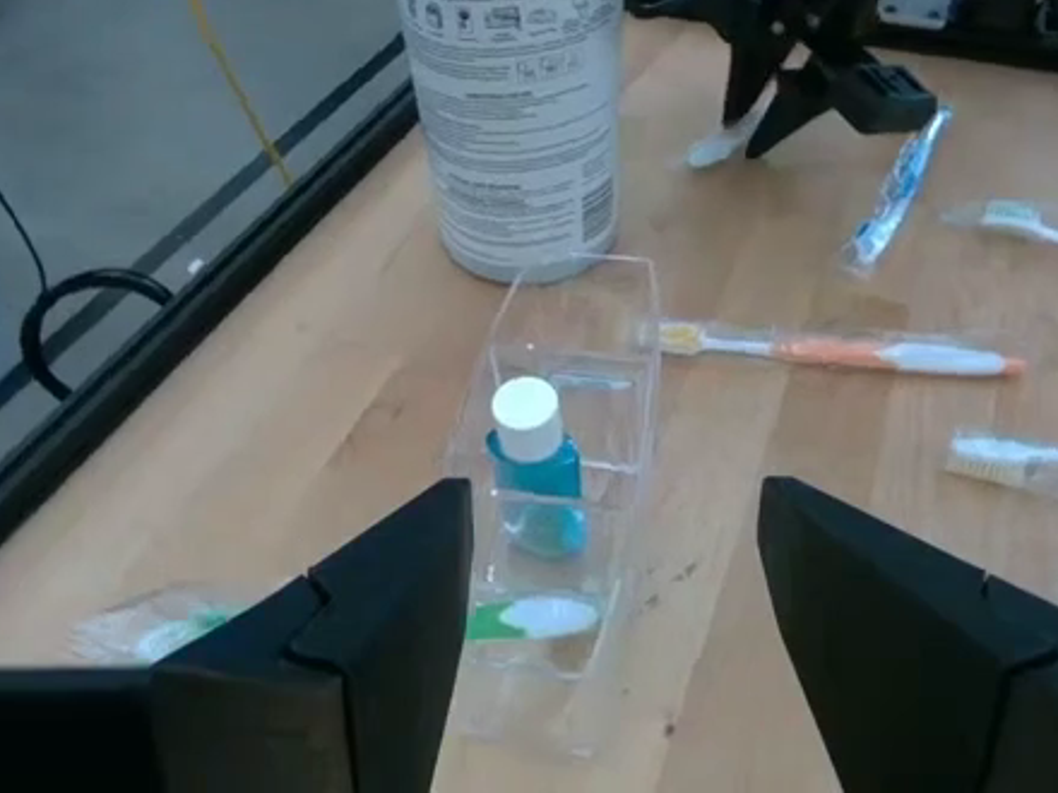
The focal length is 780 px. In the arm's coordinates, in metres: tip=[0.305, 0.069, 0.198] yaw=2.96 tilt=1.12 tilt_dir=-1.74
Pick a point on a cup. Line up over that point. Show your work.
Cup: pixel (571, 469)
Going straight down, the gripper lands: below the image
Gap right in the image ≈ -0.005 m
Gap up in the image ≈ 0.109 m
Image right, in the arm's axes = (cos(yaw), sin(yaw)) = (cos(2.96), sin(2.96)) = (-0.984, 0.181)
Image up, in the arm's axes = (-sin(yaw), cos(yaw)) = (-0.181, -0.984)
Move = gap right * image right + gap up * image up = -0.005 * (-0.984, 0.181) + 0.109 * (-0.181, -0.984) = (-0.015, -0.108) m
Goal = tip + move = (0.305, 0.069) + (-0.015, -0.108) = (0.290, -0.039) m
Length of the move = sqrt((-0.015)^2 + (-0.108)^2) = 0.109 m
Lined up before the move (within 0.02 m)? 0.109 >= 0.02, so no
